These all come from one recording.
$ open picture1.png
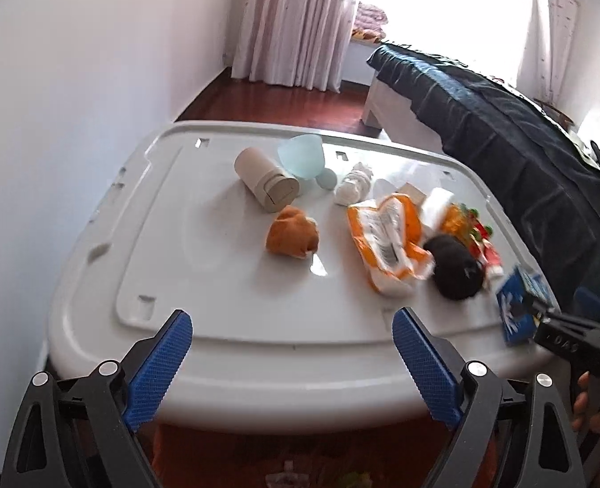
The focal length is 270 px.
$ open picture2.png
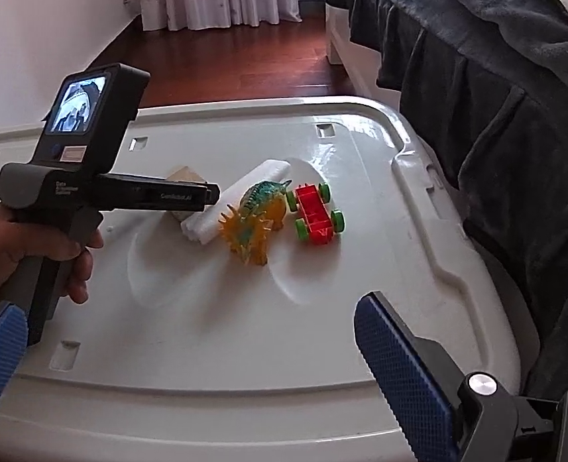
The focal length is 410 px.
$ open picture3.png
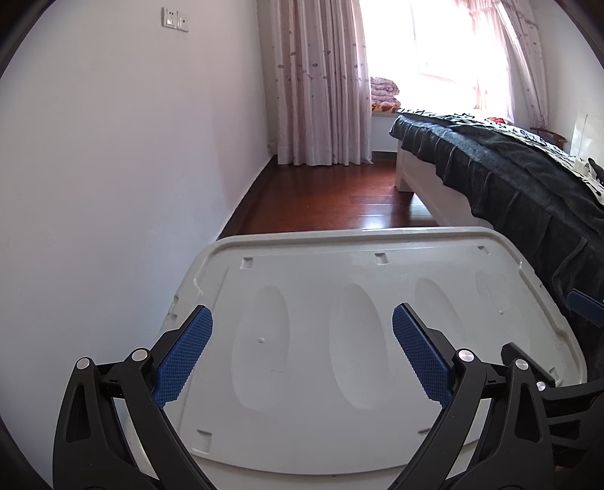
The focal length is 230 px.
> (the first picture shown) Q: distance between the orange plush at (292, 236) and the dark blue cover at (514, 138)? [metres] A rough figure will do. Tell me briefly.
Best guess: 0.54 meters.
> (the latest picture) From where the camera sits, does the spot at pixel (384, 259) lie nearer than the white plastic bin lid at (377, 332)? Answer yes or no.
no
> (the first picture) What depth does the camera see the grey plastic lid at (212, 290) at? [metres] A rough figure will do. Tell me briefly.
Roughly 0.23 meters.
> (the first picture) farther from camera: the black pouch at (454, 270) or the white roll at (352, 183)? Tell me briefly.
That would be the white roll.
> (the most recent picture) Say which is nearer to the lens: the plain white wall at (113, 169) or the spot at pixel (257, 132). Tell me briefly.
Looks like the plain white wall at (113, 169).
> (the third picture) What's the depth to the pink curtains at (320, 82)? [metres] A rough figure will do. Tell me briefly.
Around 1.48 meters.
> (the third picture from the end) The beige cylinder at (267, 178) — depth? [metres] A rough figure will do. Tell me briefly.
That's 0.29 meters.
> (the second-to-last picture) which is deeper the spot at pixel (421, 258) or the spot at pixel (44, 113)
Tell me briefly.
I'd go with the spot at pixel (44, 113).
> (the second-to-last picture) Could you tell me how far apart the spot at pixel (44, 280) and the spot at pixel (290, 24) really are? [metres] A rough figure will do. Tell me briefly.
It comes to 1.96 meters.
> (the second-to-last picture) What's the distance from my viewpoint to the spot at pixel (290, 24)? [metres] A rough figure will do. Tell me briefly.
1.88 meters.
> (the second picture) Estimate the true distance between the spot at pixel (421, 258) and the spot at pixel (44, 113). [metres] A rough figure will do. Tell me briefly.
About 1.20 meters apart.
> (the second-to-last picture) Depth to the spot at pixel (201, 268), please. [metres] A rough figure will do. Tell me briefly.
It's roughly 0.33 meters from the lens.
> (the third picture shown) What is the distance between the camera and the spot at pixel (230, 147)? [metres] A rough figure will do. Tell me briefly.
Approximately 1.05 meters.
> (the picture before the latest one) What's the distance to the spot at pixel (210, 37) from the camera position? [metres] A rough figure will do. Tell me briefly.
It's 1.76 meters away.
